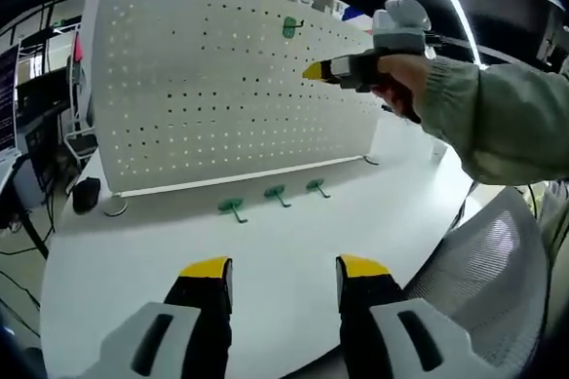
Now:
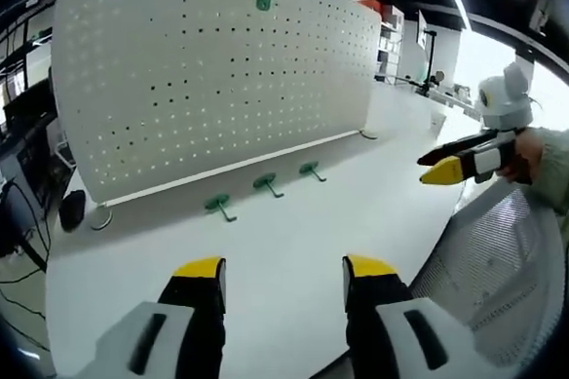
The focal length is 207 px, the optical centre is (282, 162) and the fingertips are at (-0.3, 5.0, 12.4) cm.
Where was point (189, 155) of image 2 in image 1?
[208, 160]
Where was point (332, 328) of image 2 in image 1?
[326, 325]
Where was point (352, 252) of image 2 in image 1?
[345, 253]
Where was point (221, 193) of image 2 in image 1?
[235, 198]
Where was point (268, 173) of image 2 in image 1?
[278, 185]
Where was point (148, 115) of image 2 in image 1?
[170, 119]
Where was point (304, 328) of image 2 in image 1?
[301, 324]
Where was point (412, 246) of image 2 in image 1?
[406, 257]
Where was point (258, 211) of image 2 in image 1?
[267, 218]
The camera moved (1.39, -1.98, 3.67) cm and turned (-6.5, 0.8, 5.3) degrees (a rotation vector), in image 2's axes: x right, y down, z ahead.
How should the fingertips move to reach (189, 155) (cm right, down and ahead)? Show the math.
Same point in image 1: (208, 160)
Lens distortion: too large to triangulate
Depth by eye ≈ 33.1 cm
Right of the camera ≈ -16.0 cm
Down from the camera ≈ -1.2 cm
Offset = (right, down, depth) - fingertips = (-16.0, -1.2, 33.1) - (-0.3, 5.0, 12.4) = (-15.7, -6.2, 20.7) cm
Between the fingers? no
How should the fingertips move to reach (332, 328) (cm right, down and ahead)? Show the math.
Same point in image 1: (326, 325)
Lens distortion: too large to triangulate
Depth by eye ≈ 15.8 cm
Right of the camera ≈ 5.2 cm
Down from the camera ≈ 17.3 cm
Offset = (right, down, depth) - fingertips = (5.2, 17.3, 15.8) - (-0.3, 5.0, 12.4) = (5.5, 12.3, 3.4) cm
Between the fingers? no
